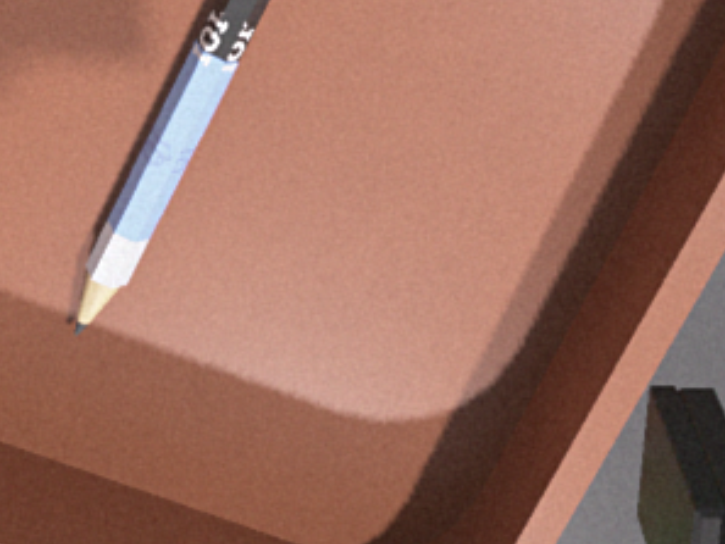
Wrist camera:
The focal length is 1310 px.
[request] depth from camera for the spot at pixel [613, 423]
Reply in plain English.
[reply] Looks like 8.7 in.
[request] How far away does the spot at pixel [479, 254] sit from the point where this was shot? Reply in plain English.
[reply] Depth: 9.4 in.
[request] Taking depth into account, what's the distance between the pencil located at [208, 67] and the spot at pixel [613, 423]? Reply in plain English.
[reply] That's roughly 3.5 in.
[request] What's the range from the camera to the pencil located at [208, 67]? Reply in plain English.
[reply] It's roughly 8.4 in from the lens.
[request] how about the spot at pixel [218, 293], is it farther than 7 in from the camera
[reply] Yes.
[request] Estimate how far the spot at pixel [548, 164] lies from the spot at pixel [479, 254] in the physical scene. Reply in plain English.
[reply] roughly 0.8 in
[request] Kindly provide the distance between the spot at pixel [47, 91] and the spot at pixel [218, 293]. Reply in plain English.
[reply] Close to 1.9 in.
